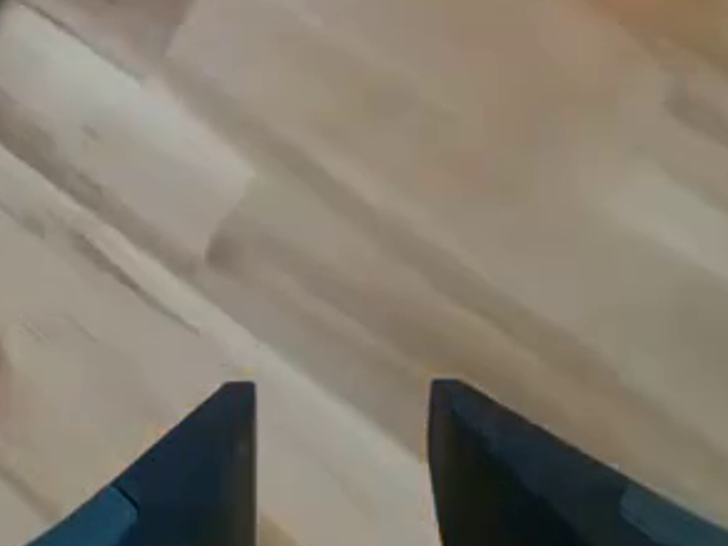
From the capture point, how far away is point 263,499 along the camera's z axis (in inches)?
9.74

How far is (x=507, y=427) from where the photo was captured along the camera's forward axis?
9.2 centimetres

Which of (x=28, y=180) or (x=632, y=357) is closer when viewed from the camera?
(x=632, y=357)

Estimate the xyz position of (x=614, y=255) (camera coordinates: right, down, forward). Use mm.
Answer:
(68, -5, 232)

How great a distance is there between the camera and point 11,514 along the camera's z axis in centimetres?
26.4

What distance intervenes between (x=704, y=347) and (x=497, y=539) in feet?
0.534

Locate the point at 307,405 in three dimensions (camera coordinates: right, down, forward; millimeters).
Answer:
(-18, 40, 246)

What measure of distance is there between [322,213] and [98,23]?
4.02 inches

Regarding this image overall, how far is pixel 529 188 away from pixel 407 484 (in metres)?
0.093

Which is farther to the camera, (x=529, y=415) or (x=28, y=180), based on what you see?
(x=28, y=180)

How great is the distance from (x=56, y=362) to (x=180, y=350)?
0.046m

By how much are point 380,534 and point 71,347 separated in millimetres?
117

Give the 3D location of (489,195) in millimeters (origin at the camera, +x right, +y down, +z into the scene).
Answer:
(35, -22, 238)

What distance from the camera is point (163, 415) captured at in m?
0.255

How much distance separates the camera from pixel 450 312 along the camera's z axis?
9.42 inches

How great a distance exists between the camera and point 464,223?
23.9cm

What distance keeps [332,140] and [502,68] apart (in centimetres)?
5.3

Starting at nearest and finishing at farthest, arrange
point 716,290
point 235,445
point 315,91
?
point 235,445 → point 716,290 → point 315,91

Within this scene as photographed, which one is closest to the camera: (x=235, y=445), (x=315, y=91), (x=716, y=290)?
(x=235, y=445)

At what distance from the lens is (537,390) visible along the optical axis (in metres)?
0.234

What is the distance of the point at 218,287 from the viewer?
9.95 inches

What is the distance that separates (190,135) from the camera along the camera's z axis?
25.6 cm

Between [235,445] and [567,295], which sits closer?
[235,445]
